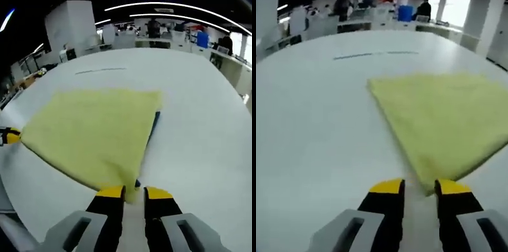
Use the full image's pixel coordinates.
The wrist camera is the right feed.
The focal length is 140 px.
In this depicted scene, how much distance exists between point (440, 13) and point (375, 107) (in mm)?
6798

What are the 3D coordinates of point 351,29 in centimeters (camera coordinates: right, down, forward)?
(-113.1, -280.3, 332.1)

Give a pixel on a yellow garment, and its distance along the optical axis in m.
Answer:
(455,119), 0.187 m

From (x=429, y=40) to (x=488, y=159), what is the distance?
724mm

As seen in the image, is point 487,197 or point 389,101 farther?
point 389,101

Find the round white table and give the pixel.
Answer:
[291,131]

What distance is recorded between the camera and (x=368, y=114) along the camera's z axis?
19.7 cm

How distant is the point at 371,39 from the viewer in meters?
0.574

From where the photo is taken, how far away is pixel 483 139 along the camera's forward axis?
0.515ft

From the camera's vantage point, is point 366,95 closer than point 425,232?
No

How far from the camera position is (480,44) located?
2725 millimetres

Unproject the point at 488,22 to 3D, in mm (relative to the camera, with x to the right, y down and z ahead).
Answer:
(2851, -3153, 2177)

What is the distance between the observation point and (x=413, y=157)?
0.147 m

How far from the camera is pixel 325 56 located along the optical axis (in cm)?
39.8

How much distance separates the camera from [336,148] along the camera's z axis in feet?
0.521

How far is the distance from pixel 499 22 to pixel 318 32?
17.493 ft

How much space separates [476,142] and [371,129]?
0.146 metres

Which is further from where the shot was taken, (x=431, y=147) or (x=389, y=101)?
(x=389, y=101)

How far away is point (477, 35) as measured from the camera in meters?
2.658
